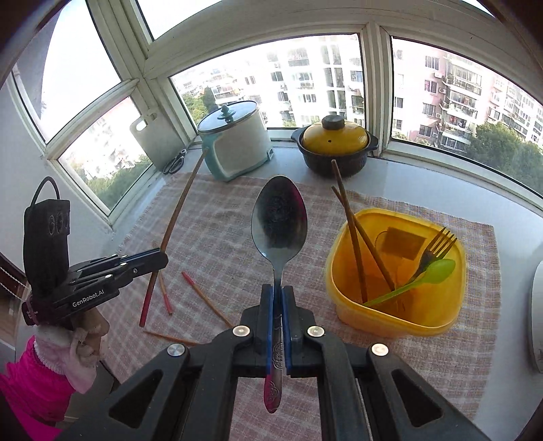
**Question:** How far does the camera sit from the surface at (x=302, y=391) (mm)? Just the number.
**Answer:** 231

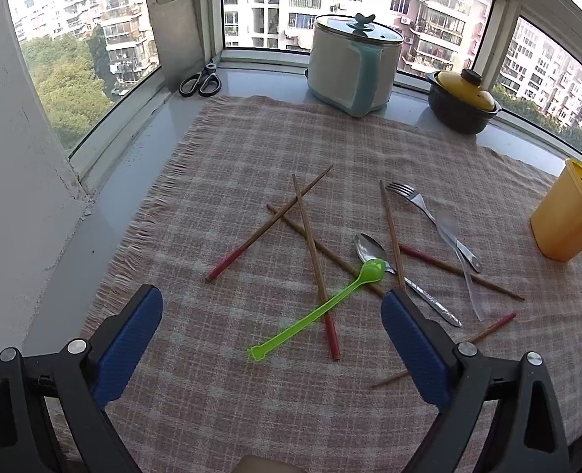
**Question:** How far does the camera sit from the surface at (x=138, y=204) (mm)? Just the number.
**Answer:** 317

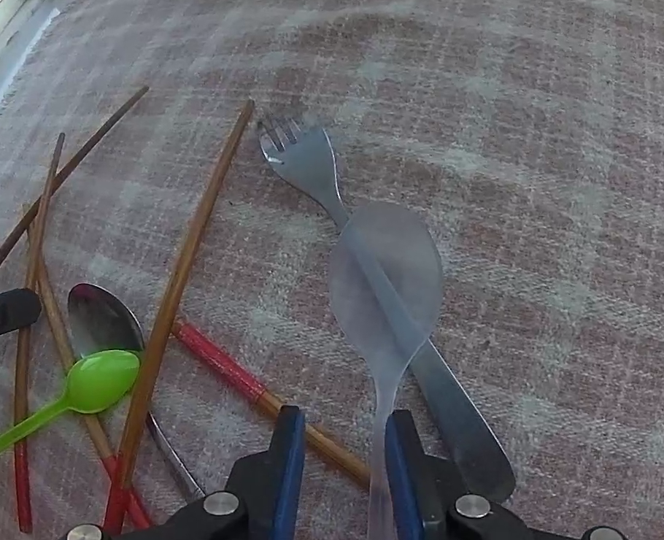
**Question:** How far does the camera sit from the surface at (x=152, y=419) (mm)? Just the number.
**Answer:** 161

